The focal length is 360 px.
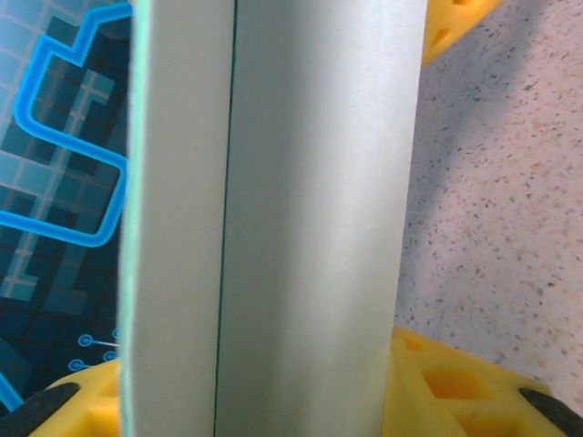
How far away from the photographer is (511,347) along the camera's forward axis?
0.541ft

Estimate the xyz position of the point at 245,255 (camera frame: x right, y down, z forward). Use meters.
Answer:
(-0.009, 0.007, 0.068)

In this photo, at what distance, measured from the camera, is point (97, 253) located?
48.5cm

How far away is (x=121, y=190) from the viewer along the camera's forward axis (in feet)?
1.598

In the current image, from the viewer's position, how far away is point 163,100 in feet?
0.165

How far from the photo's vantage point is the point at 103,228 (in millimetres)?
484

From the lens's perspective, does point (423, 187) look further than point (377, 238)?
Yes

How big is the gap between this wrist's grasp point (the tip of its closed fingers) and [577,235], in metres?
0.145

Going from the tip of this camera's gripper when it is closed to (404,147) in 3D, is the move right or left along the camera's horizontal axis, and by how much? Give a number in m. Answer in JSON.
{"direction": "right", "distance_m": 0.022}

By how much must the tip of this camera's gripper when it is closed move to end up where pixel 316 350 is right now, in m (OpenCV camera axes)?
(0.004, -0.009, -0.024)

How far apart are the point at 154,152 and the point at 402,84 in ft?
0.163

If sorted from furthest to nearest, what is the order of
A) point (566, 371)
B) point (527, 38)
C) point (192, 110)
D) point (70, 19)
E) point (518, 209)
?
point (70, 19) → point (527, 38) → point (518, 209) → point (566, 371) → point (192, 110)

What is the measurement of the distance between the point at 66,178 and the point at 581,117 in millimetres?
519

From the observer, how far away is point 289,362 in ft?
0.225

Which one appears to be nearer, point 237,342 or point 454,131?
point 237,342

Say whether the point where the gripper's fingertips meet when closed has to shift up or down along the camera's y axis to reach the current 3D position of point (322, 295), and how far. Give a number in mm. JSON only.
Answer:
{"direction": "up", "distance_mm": 19}

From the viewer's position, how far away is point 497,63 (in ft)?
0.731

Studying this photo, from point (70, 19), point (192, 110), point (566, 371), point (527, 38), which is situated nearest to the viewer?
point (192, 110)

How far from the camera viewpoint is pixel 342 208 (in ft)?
0.226

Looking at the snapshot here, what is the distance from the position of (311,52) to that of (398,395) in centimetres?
6.5

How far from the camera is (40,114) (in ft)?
1.426

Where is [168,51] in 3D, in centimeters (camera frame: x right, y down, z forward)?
(-1.8, -2.4, 5.0)

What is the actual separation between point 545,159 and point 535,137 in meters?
0.015

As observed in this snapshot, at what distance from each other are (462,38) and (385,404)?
27.4 centimetres

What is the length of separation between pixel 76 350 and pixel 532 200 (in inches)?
22.05

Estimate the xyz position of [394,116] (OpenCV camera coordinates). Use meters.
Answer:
(0.021, -0.020, 0.070)

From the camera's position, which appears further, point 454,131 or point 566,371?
point 454,131
